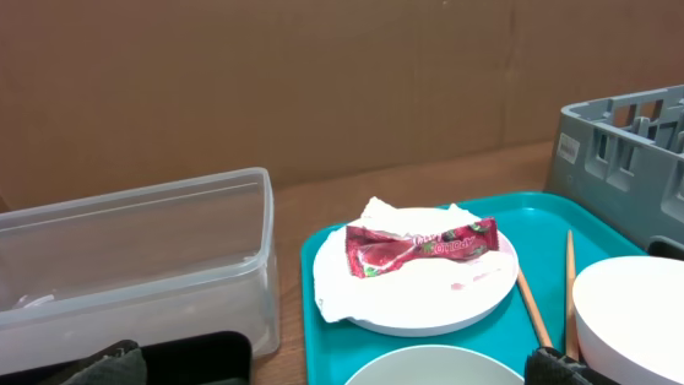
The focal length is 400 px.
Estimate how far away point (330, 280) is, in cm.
36.8
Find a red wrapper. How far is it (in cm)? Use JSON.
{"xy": [380, 250], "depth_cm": 36.4}
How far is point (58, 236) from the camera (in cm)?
42.1
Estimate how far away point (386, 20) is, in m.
0.525
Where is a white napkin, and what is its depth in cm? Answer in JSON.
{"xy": [424, 294], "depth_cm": 34.6}
